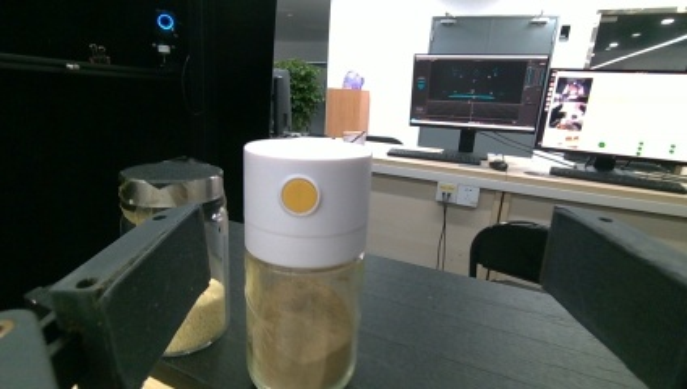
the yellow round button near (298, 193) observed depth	14 centimeters
